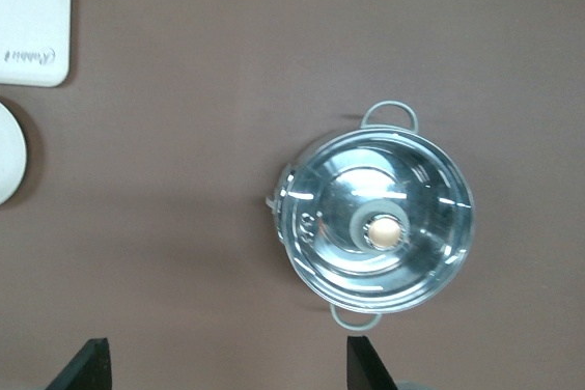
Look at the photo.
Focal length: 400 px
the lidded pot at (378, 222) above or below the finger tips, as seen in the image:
above
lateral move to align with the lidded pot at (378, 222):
right by 6 in
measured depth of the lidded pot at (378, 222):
18 in
